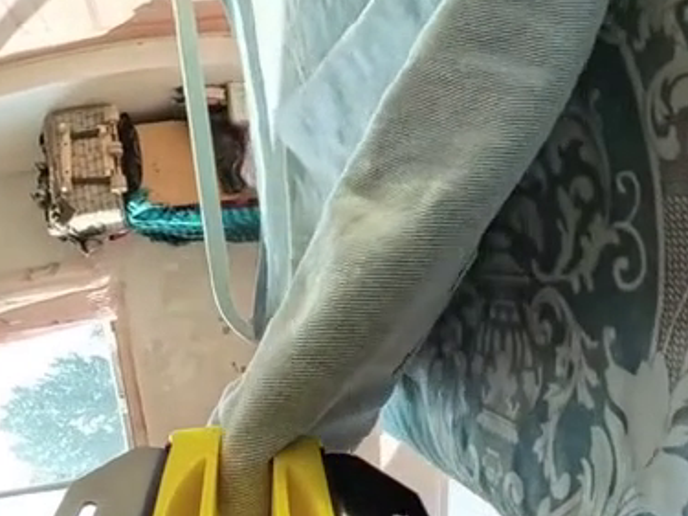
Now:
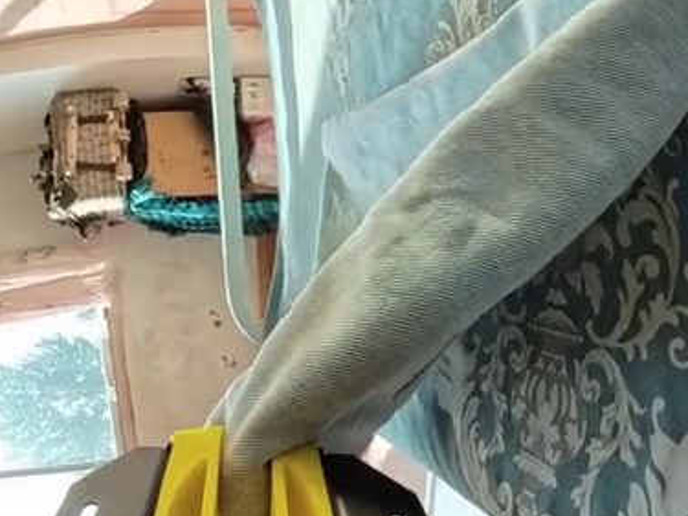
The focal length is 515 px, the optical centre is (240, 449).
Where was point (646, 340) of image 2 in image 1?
[590, 268]
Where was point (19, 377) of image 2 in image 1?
[37, 397]
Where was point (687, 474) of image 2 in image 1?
[648, 407]
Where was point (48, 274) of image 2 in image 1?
[53, 291]
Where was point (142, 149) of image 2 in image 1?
[136, 161]
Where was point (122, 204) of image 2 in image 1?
[120, 217]
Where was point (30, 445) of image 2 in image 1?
[51, 464]
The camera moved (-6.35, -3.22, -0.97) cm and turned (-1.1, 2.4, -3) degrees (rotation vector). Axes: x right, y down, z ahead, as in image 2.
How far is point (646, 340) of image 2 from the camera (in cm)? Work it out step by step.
Same point in image 1: (590, 268)
Lens distortion: too large to triangulate
Estimated depth ~ 28.0 cm
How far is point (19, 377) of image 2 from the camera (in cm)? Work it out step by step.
Same point in image 1: (37, 397)
Lens distortion: too large to triangulate
Estimated depth ~ 441.6 cm
